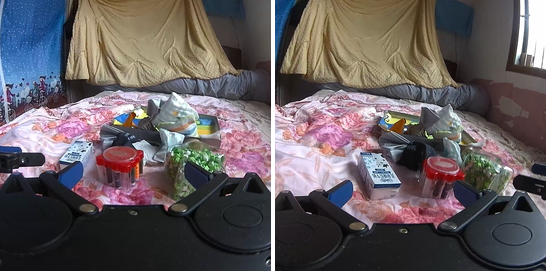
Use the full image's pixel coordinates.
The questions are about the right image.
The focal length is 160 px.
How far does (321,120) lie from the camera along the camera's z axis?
442mm

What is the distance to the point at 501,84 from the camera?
1293 millimetres

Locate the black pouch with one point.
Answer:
(415, 153)

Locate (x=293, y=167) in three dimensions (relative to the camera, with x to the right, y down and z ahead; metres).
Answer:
(-0.174, 0.045, 0.181)

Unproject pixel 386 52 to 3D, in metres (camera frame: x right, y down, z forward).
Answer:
(-0.219, -0.788, 1.323)

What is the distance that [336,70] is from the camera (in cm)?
107.4

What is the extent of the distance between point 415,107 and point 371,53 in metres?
0.727

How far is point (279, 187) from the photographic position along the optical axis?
13.9 cm

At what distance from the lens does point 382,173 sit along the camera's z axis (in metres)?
0.280

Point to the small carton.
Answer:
[379, 177]

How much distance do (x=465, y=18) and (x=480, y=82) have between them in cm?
105.2

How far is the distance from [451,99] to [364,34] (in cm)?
103.9

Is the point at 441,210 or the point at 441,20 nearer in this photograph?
the point at 441,210

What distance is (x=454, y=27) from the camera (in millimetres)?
1707

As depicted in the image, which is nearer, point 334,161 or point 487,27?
point 334,161

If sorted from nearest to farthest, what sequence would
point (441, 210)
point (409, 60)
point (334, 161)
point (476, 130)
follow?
1. point (441, 210)
2. point (334, 161)
3. point (476, 130)
4. point (409, 60)

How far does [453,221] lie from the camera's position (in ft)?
0.204

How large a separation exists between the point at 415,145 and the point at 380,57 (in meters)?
1.214

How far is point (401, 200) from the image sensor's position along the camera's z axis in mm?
270
